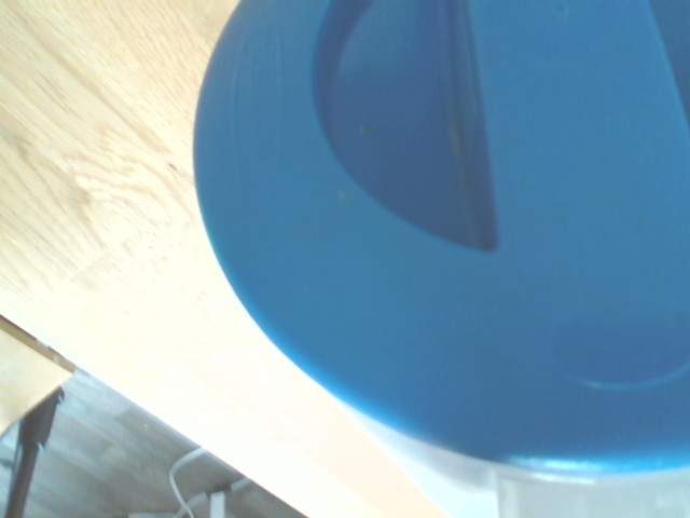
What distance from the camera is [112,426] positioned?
1477 mm

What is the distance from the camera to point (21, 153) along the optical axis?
333mm

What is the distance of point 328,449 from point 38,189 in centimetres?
26.8

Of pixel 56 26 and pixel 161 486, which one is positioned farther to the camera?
pixel 161 486

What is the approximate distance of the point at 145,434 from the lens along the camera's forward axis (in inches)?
59.27

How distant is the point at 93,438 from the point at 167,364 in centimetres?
123.8

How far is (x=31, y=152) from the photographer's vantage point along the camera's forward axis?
33.4 cm

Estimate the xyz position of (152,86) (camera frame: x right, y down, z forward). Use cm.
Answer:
(-9.5, -8.2, 32.3)

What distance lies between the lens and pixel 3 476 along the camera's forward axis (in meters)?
1.497

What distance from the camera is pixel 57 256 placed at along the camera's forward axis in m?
0.365

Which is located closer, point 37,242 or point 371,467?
point 37,242

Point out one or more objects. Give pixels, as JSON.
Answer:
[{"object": "blue lid", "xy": [431, 239]}]

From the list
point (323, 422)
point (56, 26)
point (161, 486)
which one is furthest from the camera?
point (161, 486)

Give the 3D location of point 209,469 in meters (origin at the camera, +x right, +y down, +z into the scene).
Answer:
(-0.336, 0.534, 1.620)

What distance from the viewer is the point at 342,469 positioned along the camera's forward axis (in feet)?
1.632

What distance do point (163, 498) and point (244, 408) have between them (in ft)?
4.557

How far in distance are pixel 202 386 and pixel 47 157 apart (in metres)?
0.173

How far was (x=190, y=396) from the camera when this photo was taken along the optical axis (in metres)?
0.430
